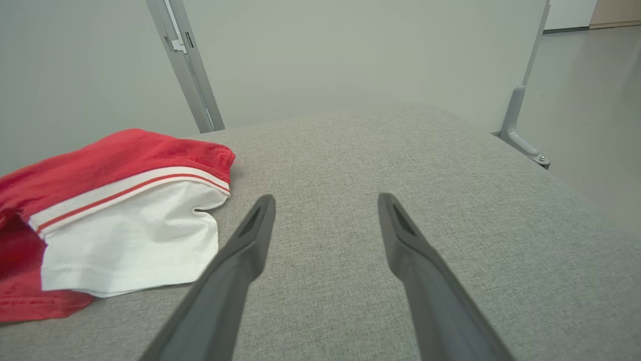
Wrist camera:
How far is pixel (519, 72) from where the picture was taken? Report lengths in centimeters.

80.2cm

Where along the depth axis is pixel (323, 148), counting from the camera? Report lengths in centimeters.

35.0cm

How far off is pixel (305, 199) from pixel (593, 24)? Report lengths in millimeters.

4424mm

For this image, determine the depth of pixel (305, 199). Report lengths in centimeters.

26.5cm

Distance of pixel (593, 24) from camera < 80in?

no

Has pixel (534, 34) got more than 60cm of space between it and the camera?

yes

